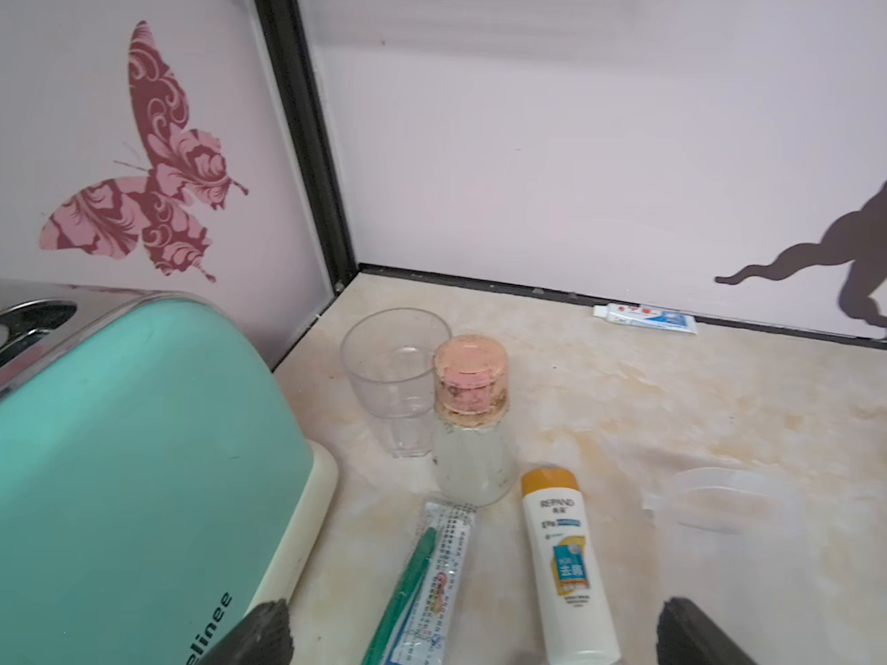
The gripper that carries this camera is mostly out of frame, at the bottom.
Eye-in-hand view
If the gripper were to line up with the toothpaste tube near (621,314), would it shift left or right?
Confirmed: right.
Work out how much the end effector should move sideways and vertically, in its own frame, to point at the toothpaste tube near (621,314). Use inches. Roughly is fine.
Go 6 in to the right and 3 in down.
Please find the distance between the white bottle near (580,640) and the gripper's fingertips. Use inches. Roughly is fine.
About 7 in from the white bottle near (580,640).
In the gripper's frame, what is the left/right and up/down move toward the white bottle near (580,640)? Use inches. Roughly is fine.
To line the gripper up with the white bottle near (580,640) in its own frame, it should move 2 in to the right and 6 in down.
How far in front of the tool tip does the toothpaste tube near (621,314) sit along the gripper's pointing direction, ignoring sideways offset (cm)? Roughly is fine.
That'd be 39 cm.
